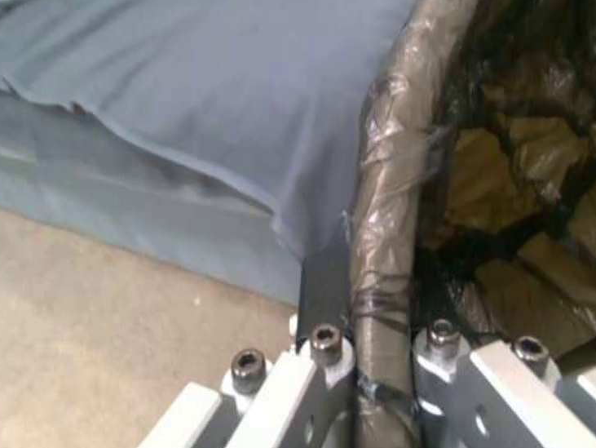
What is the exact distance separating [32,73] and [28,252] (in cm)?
42.0

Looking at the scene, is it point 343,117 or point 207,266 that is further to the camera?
point 207,266

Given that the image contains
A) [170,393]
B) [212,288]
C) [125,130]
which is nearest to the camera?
[125,130]

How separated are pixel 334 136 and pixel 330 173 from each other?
23 mm

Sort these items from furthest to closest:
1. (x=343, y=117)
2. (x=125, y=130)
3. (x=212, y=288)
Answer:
(x=212, y=288)
(x=125, y=130)
(x=343, y=117)

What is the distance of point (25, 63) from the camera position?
2.032 feet

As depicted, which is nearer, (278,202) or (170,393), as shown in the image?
(278,202)

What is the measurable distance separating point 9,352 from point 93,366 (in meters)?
0.184

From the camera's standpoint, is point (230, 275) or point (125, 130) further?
point (230, 275)

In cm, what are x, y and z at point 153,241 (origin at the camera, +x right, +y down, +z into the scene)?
(-24.6, 2.3, 70.5)

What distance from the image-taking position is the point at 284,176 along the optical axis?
13.43 inches

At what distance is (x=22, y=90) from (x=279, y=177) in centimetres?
41.1

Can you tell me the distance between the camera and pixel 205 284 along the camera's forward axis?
68.1 centimetres

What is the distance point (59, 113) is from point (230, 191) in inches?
9.64

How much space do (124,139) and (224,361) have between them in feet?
0.873

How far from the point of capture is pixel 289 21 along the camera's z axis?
44.6 cm

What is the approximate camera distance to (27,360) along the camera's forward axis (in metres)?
0.675

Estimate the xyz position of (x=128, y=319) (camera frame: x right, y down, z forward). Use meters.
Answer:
(-0.279, 0.119, 0.680)

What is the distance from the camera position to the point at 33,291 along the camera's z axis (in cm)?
79.7

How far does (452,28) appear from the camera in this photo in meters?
0.118

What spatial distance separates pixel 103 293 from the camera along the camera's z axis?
739 millimetres

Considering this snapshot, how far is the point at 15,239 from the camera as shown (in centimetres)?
93.3

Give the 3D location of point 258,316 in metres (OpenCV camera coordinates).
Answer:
(-0.059, 0.104, 0.606)
